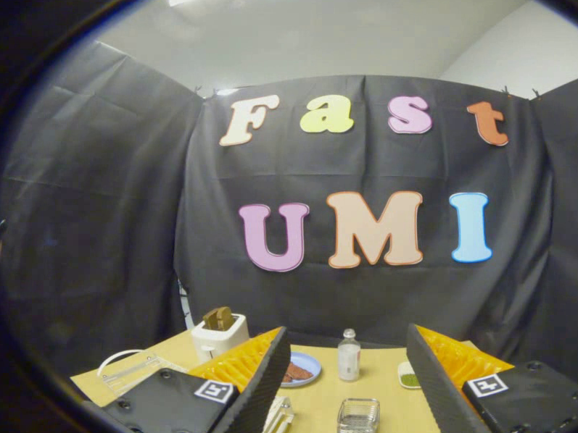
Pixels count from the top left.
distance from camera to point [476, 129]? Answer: roughly 77.0 cm
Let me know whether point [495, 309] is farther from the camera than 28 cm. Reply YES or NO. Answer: YES
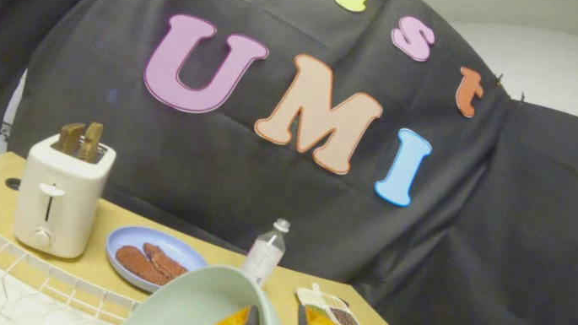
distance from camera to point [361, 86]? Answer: roughly 91.5 cm
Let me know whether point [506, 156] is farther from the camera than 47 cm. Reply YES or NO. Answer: YES
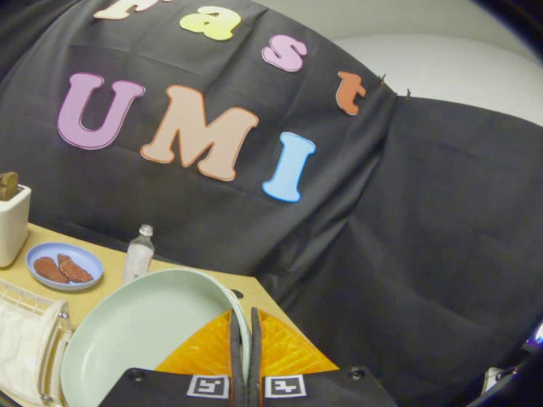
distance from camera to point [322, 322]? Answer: roughly 102.0 cm
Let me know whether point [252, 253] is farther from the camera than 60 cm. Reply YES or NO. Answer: YES
